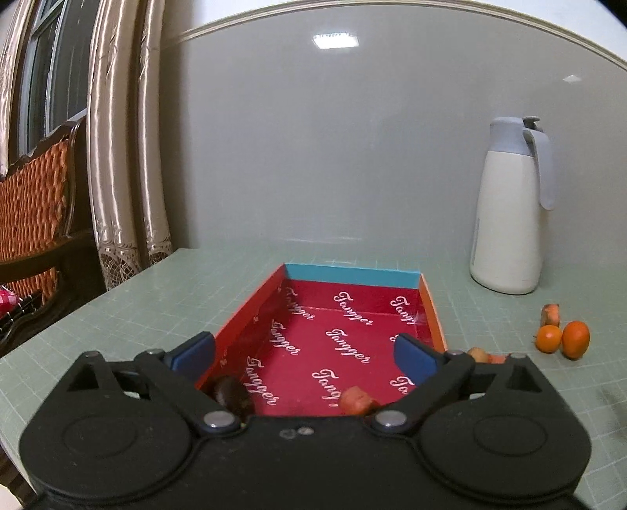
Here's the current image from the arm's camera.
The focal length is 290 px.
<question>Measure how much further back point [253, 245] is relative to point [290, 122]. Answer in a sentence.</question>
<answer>The gap is 10.9 centimeters.</answer>
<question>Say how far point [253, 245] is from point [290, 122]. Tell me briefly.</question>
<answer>Somewhere around 27.5 centimeters.</answer>
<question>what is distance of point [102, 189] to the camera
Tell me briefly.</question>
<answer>Approximately 52.3 centimeters.</answer>
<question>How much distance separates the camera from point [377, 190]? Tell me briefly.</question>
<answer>Roughly 52.8 centimeters from the viewpoint.</answer>
